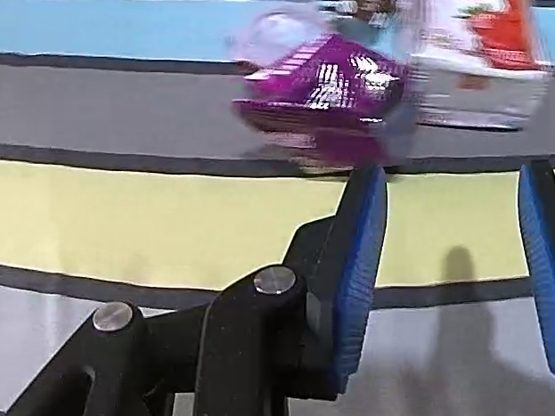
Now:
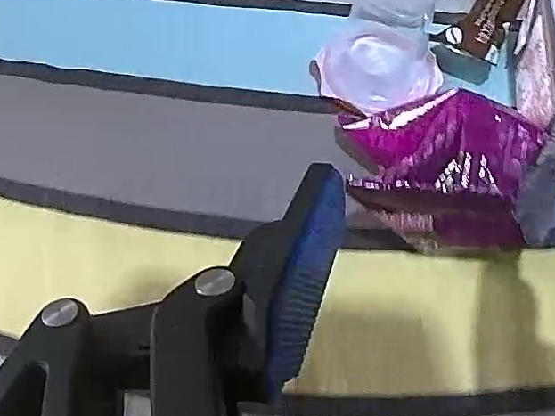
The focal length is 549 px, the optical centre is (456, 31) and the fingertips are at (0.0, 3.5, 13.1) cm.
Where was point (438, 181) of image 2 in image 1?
[307, 101]
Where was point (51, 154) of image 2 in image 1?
[18, 120]
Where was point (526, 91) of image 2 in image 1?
[404, 44]
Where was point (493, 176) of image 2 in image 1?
[351, 97]
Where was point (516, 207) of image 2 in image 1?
[373, 124]
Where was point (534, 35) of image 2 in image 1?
out of view
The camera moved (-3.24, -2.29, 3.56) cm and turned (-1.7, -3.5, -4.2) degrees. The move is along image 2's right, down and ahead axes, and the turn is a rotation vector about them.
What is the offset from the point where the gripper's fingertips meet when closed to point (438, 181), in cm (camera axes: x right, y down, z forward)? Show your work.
Same point in image 1: (307, 101)
Lens distortion: small
Without the rotation = (307, 101) rotated by (1.7, 3.5, 4.2) degrees = (339, 74)
Disparity in y = 74 - 181 = -107 px
Pixels from centre = 74 - 31 = 43 px
Depth = (focal length * move down - pixels from centre * move ahead) / disparity = (549 * (-2.29) - 43 * 3.56) / (-107) = (-1257.21 - 153.08) / (-107) = -1410.29 / (-107) = 13.2 cm
Right of the camera = (x - centre x) * depth / focal length = (438 - 456) * 13.2 / 549 = -0.4 cm
Down from the camera = (y - centre y) * depth / focal length = (181 - 31) * 13.2 / 549 = 3.6 cm
Offset = (right, down, depth) - fingertips = (-0.4, 3.6, 13.2) - (0.0, 3.5, 13.1) = (-0.4, 0.1, 0.1) cm
Between the fingers? yes
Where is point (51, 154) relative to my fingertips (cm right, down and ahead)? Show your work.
Same point in image 1: (18, 120)
Lens distortion: too large to triangulate
Depth ≈ 14.4 cm
Right of the camera ≈ -13.6 cm
Down from the camera ≈ 4.1 cm
Offset = (right, down, depth) - fingertips = (-13.6, 4.1, 14.4) - (0.0, 3.5, 13.1) = (-13.6, 0.6, 1.3) cm
Between the fingers? no
